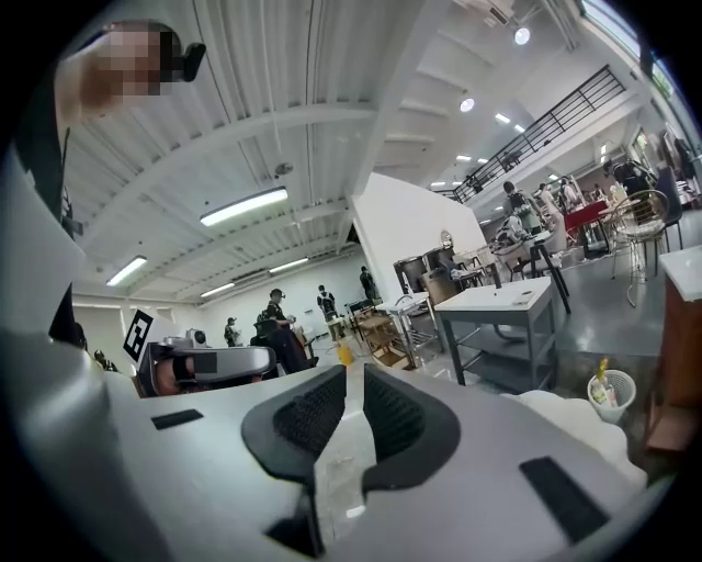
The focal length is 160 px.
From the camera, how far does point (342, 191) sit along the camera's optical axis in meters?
2.95

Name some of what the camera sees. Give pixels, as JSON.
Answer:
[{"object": "white chair", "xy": [576, 423]}]

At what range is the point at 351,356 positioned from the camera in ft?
8.77

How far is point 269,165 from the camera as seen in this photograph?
175.9 cm

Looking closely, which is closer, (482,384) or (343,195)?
(482,384)

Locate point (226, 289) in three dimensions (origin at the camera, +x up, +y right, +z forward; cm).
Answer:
(-17.9, -384.9, 431.1)

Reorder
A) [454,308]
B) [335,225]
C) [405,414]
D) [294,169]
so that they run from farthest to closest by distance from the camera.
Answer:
[335,225] > [294,169] > [454,308] > [405,414]

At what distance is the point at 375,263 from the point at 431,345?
5.331 ft

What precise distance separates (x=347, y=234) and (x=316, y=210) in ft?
4.66

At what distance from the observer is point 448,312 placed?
3.742 ft

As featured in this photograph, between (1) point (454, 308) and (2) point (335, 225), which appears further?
(2) point (335, 225)

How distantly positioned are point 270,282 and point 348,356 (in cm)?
334.7

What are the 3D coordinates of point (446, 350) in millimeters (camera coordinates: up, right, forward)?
(-876, 1212, 1909)

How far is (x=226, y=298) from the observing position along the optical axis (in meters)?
4.27

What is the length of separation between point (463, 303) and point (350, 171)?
252.0cm

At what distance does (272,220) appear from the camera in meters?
2.96

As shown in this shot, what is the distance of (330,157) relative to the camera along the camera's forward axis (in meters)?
2.02

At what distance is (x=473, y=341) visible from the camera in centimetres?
111.0
